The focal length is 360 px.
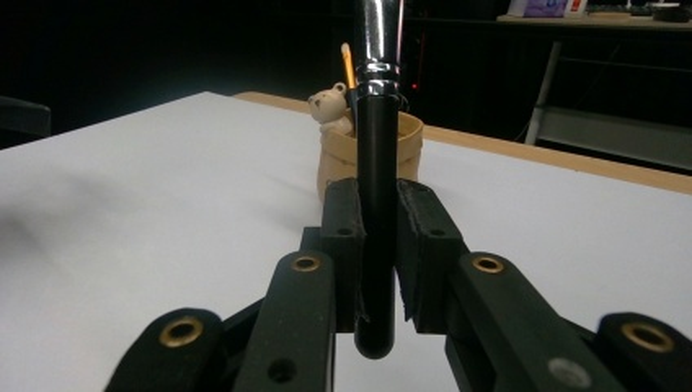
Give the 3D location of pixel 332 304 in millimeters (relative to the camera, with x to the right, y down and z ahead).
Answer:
(-2, 19, 62)

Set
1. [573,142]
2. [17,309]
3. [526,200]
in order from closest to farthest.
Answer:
[17,309] → [526,200] → [573,142]

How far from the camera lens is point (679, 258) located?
9.49 inches

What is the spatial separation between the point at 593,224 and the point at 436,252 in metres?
0.269

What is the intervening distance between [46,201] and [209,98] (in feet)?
1.080

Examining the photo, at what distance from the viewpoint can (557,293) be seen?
0.720 ft

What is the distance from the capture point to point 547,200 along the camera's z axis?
309mm

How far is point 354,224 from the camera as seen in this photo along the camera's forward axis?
8.0 centimetres

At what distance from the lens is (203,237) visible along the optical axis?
0.283 m

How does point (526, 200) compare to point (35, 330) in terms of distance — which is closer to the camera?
point (35, 330)

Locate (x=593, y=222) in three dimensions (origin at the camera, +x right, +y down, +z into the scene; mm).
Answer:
(198, 21, 279)

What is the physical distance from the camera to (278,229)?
28.9cm

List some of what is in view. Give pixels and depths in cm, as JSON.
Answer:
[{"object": "silver ferrule", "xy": [381, 38], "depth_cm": 8.6}]

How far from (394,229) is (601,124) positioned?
1.676 metres

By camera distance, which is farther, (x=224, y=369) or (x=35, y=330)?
(x=35, y=330)

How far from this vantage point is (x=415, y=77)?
6.651ft

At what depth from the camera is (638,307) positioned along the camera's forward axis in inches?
8.15

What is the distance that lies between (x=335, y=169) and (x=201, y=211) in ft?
0.439
